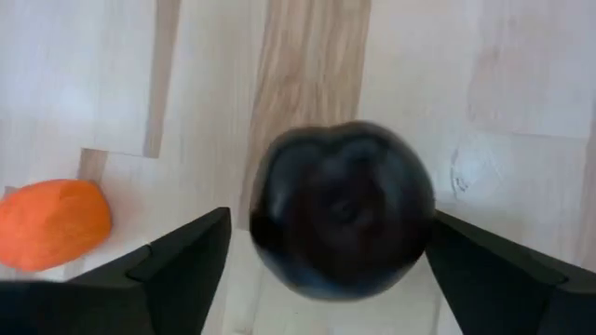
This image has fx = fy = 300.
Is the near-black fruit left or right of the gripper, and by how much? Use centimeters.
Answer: Roughly 0.2 centimetres to the right for the near-black fruit.
